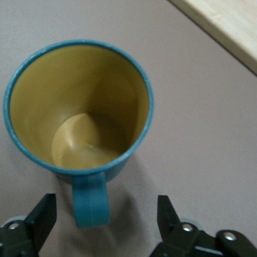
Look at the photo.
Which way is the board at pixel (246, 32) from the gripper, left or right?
right
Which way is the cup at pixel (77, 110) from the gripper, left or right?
left
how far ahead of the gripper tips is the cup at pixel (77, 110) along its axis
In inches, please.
1.7
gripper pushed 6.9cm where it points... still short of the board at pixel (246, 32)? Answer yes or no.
Yes.
